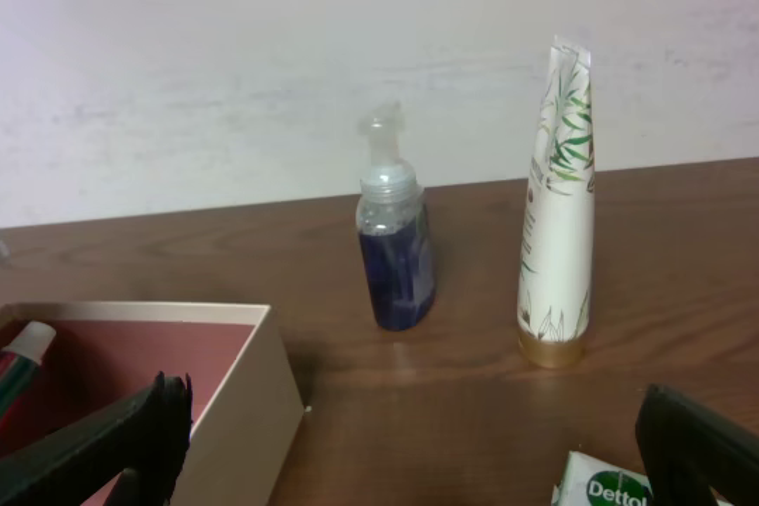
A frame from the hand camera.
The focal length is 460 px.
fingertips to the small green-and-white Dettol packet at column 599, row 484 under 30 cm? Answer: Yes.
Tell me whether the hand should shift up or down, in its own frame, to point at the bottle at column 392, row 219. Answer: down
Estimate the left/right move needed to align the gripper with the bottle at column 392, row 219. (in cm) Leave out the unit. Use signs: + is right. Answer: -1.5
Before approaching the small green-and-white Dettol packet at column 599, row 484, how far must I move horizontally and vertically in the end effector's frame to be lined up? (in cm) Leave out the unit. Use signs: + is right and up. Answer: [8.9, -12.0]
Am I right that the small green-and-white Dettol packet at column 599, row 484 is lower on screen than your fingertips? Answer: Yes.
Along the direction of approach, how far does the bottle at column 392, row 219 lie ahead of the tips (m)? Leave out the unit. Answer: 0.234
